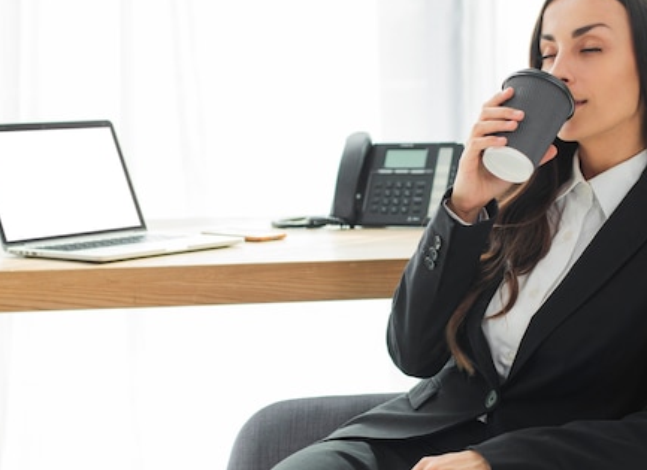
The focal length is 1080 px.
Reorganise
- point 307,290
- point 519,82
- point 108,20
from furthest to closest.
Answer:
point 108,20, point 307,290, point 519,82

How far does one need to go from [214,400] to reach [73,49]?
39.7 inches

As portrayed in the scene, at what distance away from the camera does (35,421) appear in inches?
114

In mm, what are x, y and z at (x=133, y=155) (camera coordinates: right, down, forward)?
(-500, -209, 2879)

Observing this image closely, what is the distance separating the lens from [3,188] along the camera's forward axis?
187 centimetres

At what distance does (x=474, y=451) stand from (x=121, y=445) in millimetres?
1859

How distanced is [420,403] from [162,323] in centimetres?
151

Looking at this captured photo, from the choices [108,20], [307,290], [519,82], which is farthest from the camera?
[108,20]

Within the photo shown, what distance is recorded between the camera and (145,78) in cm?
286

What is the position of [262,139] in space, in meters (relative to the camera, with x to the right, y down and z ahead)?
(-0.17, -0.26, 2.93)

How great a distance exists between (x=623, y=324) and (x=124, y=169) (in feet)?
3.44

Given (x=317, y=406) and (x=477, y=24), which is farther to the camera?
(x=477, y=24)

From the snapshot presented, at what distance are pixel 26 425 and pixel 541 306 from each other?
1.87 metres

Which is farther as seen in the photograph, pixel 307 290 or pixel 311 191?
pixel 311 191

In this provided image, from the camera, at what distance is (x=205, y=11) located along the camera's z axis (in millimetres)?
2874

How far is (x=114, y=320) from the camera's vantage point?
2.91 meters

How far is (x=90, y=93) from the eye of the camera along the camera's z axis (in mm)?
2848

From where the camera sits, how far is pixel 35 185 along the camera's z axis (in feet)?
6.27

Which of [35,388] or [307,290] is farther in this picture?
[35,388]

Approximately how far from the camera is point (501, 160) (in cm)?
136

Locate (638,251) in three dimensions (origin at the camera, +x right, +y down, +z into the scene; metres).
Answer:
(0.41, 0.02, 1.38)

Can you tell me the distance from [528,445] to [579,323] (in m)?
0.21

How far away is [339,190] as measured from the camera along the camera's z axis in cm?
216
